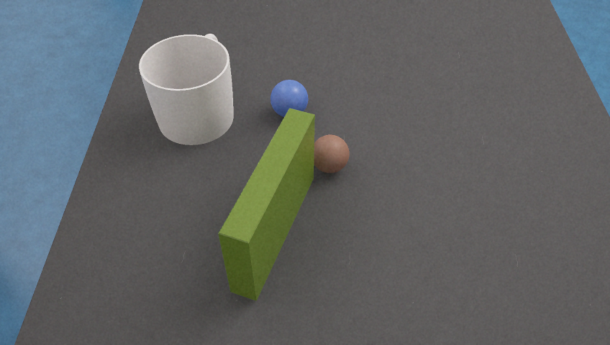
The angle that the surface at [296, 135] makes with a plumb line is 90°.
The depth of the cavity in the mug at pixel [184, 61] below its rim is 7.8 centimetres.
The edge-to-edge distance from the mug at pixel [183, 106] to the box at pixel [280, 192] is 9.2 centimetres.
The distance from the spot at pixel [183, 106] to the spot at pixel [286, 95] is 11.4 centimetres.
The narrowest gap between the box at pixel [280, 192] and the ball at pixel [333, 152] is 0.5 centimetres.
